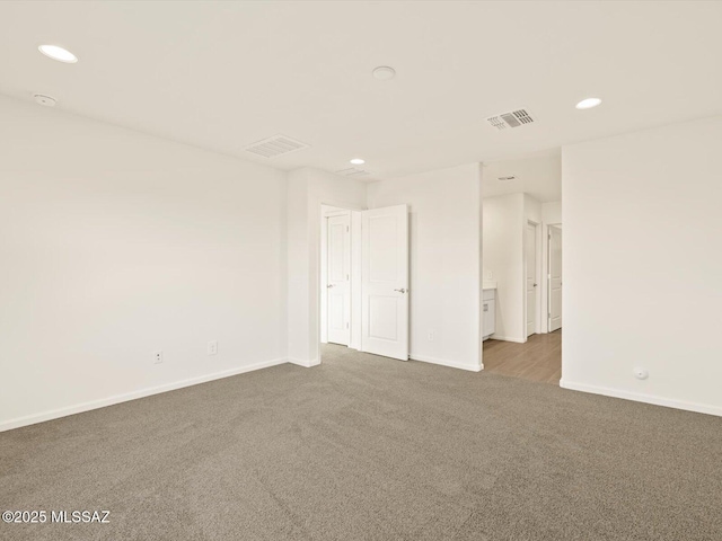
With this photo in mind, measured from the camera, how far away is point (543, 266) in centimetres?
676

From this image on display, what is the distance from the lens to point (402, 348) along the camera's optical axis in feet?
15.8

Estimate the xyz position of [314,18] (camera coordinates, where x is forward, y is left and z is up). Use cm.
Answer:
(185, 24, 131)

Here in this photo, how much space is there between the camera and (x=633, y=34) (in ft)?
6.40

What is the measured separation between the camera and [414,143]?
3660 mm

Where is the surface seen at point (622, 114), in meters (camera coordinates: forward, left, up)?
(2.93, -2.15, 1.29)

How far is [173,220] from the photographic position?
3.63 metres

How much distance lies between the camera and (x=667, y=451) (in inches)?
93.3

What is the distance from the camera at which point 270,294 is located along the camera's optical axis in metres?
4.55

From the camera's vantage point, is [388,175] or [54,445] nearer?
[54,445]

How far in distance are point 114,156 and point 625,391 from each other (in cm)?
522

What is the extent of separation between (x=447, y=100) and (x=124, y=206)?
9.81 feet

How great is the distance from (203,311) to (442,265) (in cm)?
292

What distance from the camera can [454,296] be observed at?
4.49 meters

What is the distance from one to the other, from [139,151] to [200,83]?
1.33 metres

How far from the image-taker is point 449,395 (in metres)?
3.47

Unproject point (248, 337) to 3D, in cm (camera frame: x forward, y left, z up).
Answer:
(433, 137, -82)

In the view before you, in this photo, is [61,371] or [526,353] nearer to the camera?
[61,371]

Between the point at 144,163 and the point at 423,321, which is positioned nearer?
the point at 144,163

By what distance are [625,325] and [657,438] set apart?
3.71 ft

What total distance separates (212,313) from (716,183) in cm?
490

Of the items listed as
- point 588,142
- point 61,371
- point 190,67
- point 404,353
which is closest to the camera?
point 190,67

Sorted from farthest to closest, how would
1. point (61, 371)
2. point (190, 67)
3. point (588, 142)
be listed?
point (588, 142) → point (61, 371) → point (190, 67)
